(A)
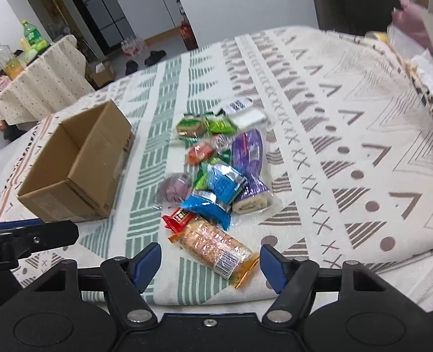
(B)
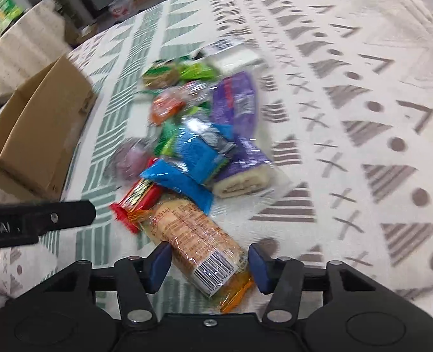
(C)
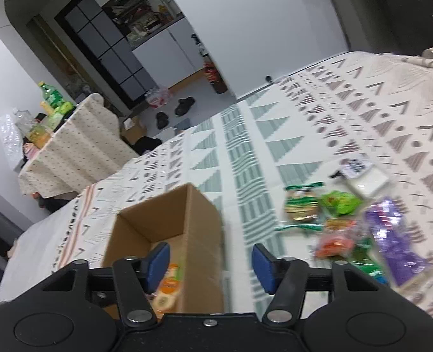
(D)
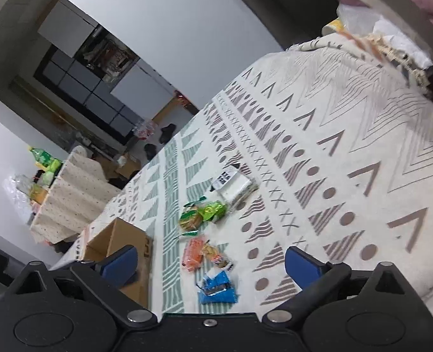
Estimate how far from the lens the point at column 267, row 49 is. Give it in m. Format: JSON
{"result_m": 1.463}
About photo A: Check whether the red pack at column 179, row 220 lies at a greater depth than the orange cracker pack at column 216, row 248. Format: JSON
{"result": true}
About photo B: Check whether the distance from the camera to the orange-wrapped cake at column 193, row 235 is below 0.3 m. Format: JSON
{"result": true}
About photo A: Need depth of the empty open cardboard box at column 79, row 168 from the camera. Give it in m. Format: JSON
{"result_m": 0.283}
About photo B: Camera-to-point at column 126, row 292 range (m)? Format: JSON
{"result_m": 0.064}
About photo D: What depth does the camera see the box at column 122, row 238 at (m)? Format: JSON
{"result_m": 0.414}
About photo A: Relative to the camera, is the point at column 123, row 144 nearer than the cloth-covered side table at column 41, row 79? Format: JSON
{"result": true}
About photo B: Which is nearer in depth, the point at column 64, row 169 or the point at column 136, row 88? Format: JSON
{"result": "point at column 64, row 169"}
